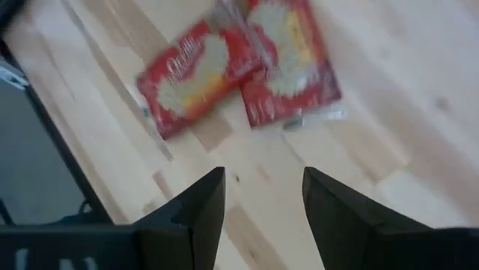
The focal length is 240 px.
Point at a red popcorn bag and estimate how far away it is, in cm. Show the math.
Pixel: (202, 67)
Endpoints: (150, 112), (247, 28)
Apparent span = √((247 − 150)² + (112 − 28)²) = 128 px
Actual span ≈ 16.9 cm
Depth = focal length × actual span / apparent span = 240 × 16.9 / 128 = 31.7 cm
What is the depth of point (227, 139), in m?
0.314
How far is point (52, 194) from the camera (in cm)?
41.5
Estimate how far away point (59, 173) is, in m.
0.411
